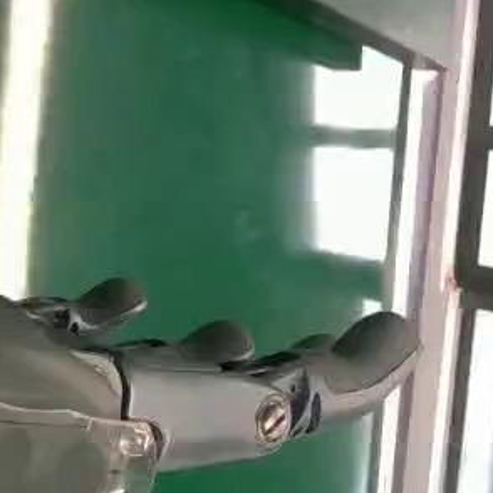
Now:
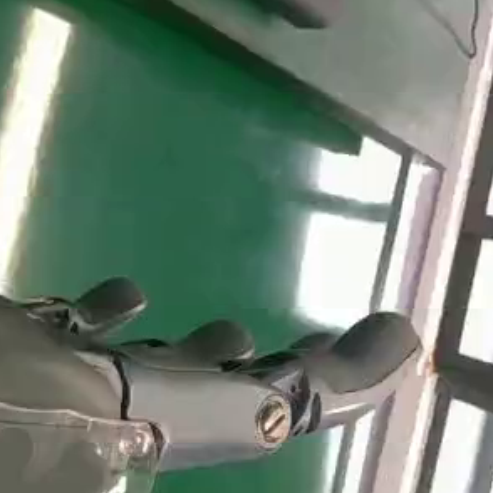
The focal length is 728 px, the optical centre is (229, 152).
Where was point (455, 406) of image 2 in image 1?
[480, 317]
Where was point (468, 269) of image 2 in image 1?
[478, 184]
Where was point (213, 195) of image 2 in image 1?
[225, 119]
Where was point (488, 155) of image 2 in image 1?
[485, 65]
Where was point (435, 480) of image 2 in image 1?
[468, 391]
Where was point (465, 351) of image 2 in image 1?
[484, 262]
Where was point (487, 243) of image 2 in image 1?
out of view
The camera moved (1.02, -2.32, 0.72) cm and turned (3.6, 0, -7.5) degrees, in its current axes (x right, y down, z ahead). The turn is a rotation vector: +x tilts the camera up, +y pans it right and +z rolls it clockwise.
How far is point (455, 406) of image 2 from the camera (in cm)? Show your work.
In image 1: (480, 317)
Lens distortion: small
With the camera's turn undone = (480, 317) rotated by (-3.6, 0, 7.5) degrees = (457, 398)
Disparity in y = 398 - 406 = -8 px, too small to triangulate
Depth by eye ≈ 264.1 cm
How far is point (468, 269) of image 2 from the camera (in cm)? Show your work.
In image 1: (478, 184)
Lens distortion: small
With the camera's turn undone = (478, 184) rotated by (-3.6, 0, 7.5) degrees = (470, 262)
Disparity in y = 262 - 269 = -7 px, too small to triangulate
Depth by eye ≈ 272.9 cm
